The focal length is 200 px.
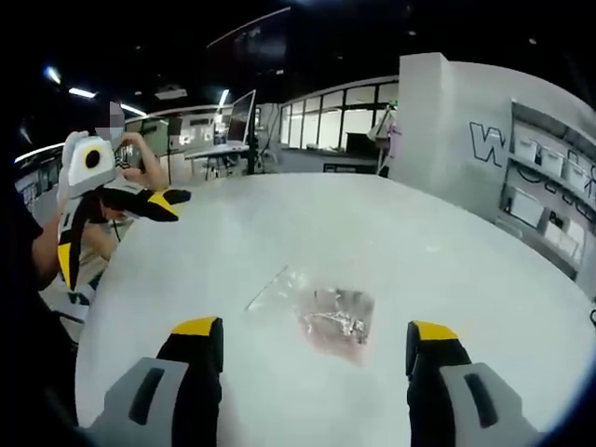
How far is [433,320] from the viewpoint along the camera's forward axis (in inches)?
7.12

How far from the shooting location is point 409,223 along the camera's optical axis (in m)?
0.457

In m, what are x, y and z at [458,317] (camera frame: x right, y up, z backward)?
(0.191, -0.110, -0.181)

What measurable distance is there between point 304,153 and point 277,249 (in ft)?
8.292

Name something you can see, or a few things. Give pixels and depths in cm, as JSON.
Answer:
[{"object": "resealable bag", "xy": [321, 312], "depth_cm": 19.4}, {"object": "white worktop", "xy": [447, 251], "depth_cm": 33.7}]

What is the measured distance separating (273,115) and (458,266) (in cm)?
605.6

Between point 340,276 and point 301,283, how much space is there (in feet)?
0.179

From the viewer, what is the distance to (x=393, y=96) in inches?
106.50

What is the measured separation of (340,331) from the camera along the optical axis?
0.172 meters

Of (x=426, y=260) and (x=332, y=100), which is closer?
(x=426, y=260)

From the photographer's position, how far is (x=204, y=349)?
2.62 inches

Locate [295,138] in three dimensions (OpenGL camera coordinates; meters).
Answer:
(-0.413, 2.700, -5.215)

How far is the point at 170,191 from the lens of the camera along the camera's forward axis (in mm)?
445

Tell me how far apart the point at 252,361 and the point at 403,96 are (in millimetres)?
3010

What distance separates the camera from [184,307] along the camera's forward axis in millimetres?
169

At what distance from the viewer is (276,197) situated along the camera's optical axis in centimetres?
53.5

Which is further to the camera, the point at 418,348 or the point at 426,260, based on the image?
the point at 426,260

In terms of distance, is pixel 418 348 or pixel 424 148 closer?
pixel 418 348
